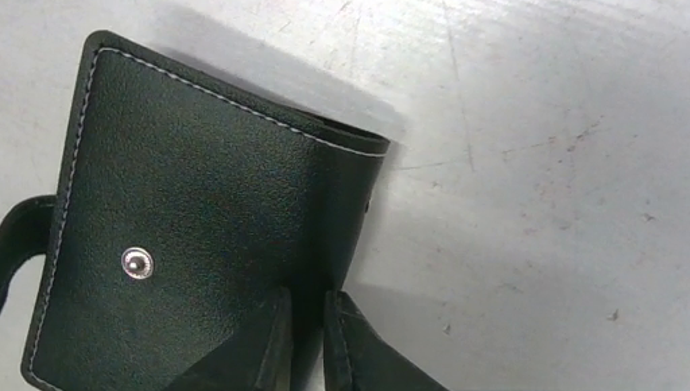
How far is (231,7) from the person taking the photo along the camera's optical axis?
14.9 centimetres

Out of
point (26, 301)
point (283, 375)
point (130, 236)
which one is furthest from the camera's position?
point (26, 301)

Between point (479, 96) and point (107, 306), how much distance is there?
106mm

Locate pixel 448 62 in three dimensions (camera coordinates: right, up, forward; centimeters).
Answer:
(2.4, 3.1, 13.9)

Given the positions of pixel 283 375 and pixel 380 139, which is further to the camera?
pixel 380 139

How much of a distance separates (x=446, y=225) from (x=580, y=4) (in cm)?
5.7

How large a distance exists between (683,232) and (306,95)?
9.3cm

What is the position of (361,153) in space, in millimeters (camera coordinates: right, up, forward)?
(4, 10, 135)

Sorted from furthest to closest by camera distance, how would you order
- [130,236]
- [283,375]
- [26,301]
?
[26,301], [130,236], [283,375]

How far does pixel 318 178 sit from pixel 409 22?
0.042m

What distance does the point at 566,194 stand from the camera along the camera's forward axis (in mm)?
138

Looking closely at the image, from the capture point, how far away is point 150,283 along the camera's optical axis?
0.472 ft

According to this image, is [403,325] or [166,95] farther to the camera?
[403,325]

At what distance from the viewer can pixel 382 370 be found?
0.090 meters

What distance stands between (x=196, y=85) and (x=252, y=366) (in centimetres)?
6.9

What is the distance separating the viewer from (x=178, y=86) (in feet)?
0.435

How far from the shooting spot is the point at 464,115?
14.0 cm

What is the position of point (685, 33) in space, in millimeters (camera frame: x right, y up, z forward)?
(70, 34, 126)

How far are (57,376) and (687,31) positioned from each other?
6.82 inches

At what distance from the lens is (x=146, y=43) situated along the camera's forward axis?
157 millimetres

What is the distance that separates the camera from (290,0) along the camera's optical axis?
145mm

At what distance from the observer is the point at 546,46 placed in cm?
13.3
